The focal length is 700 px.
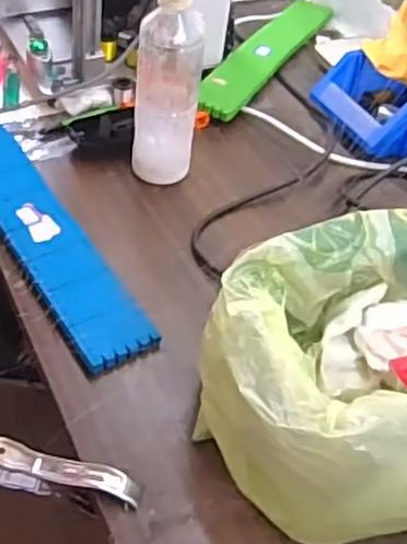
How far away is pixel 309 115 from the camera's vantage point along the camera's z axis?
84.1 cm

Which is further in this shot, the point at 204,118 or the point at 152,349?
the point at 204,118

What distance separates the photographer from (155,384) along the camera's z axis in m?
0.56

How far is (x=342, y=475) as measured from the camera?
433 millimetres

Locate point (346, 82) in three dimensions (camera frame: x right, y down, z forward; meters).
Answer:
(0.166, -0.225, 0.837)

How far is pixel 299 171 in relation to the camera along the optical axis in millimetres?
761

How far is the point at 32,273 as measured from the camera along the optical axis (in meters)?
0.61

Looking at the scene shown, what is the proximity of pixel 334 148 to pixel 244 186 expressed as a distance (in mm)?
126

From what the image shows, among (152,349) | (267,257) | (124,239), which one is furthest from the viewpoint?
(124,239)

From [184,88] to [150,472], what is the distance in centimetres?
36.5

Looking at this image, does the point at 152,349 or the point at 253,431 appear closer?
the point at 253,431

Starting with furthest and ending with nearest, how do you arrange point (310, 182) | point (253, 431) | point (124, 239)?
point (310, 182)
point (124, 239)
point (253, 431)

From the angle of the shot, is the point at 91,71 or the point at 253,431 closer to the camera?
the point at 253,431

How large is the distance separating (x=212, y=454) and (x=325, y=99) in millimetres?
466

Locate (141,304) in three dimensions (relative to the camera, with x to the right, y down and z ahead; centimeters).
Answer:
(-5.6, 2.8, 61.8)

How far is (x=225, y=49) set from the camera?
2.846 ft

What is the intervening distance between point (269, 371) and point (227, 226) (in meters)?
0.26

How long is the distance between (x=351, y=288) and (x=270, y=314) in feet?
0.30

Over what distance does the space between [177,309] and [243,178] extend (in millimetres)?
205

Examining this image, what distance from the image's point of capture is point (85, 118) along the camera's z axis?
0.77 metres

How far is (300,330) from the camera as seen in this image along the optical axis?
545 millimetres

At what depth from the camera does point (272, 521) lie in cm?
49.6

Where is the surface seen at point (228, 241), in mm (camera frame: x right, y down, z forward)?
(22, -31, 681)
